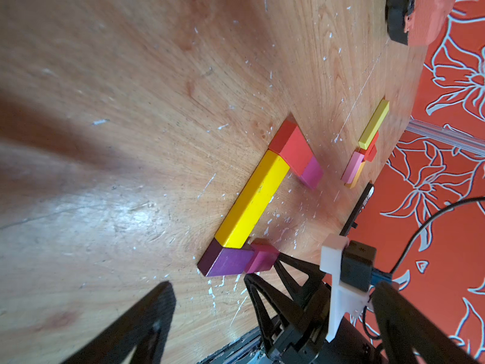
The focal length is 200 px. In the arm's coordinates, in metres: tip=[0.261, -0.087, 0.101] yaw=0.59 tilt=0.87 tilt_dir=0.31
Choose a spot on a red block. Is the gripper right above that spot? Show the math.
Red block: pixel (292, 147)
Going straight down, the gripper lands at: (179, 200)
Offset right in the picture: about 0.104 m
Offset up in the picture: about -0.002 m
Picture right, in the arm's axes = (cos(yaw), sin(yaw)) = (cos(0.59), sin(0.59)) = (0.831, 0.556)
Picture up, in the arm's axes = (-sin(yaw), cos(yaw)) = (-0.556, 0.831)
Move = offset right * picture right + offset up * picture up = 0.104 * (0.831, 0.556) + (-0.002) * (-0.556, 0.831) = (0.088, 0.056) m
New position = tip + move = (0.261, -0.087) + (0.088, 0.056) = (0.349, -0.031) m
Distance to move = sqrt(0.088^2 + 0.056^2) = 0.104 m
Lined up (within 0.02 m)? 0.104 >= 0.02, so no
